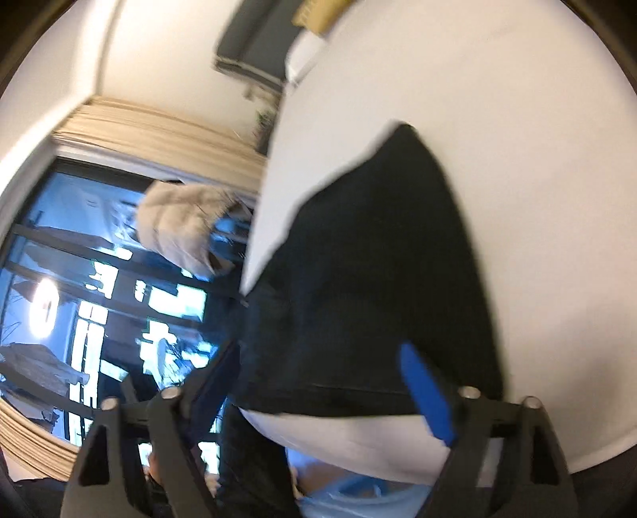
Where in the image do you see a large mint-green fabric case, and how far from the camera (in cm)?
No large mint-green fabric case visible.
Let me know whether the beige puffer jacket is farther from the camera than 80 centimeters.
Yes.
